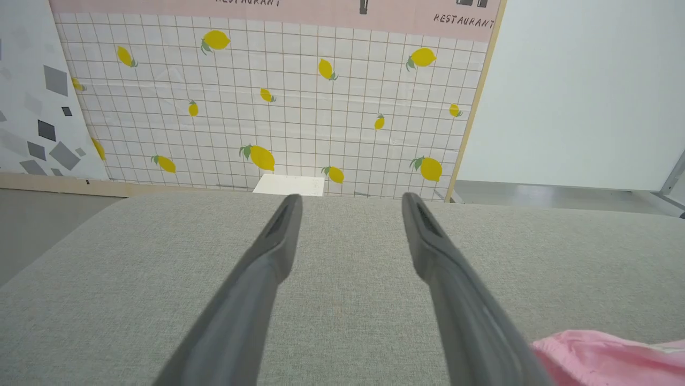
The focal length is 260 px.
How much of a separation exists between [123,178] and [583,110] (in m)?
1.76

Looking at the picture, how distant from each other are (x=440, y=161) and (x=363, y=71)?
0.40m

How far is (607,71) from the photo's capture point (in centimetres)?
91.1

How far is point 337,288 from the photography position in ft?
0.82

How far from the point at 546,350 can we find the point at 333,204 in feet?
0.94

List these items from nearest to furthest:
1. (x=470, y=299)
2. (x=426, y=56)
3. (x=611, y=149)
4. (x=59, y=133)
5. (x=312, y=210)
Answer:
(x=470, y=299), (x=312, y=210), (x=426, y=56), (x=59, y=133), (x=611, y=149)

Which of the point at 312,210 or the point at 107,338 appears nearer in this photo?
the point at 107,338

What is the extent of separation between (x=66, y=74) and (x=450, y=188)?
1289 mm

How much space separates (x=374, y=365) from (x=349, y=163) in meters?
0.74

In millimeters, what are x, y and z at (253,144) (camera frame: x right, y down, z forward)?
(-287, -128, 867)

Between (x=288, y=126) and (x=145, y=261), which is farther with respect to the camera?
(x=288, y=126)

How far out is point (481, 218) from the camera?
0.39 m

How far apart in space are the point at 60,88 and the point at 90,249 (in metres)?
0.83

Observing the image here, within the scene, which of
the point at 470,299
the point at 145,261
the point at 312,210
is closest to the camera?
the point at 470,299

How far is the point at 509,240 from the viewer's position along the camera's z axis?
337 mm

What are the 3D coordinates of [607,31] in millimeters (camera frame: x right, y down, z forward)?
(932, -525, 849)

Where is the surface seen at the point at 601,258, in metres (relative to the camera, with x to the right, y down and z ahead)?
(0.332, 0.096, 0.315)

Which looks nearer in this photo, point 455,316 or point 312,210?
point 455,316

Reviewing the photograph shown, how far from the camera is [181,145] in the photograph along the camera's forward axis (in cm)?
86.5

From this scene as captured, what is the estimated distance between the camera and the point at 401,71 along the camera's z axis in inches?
29.99

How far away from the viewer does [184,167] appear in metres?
0.91

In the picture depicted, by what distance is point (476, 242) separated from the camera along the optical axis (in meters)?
0.33

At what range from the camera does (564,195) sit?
118.4 centimetres
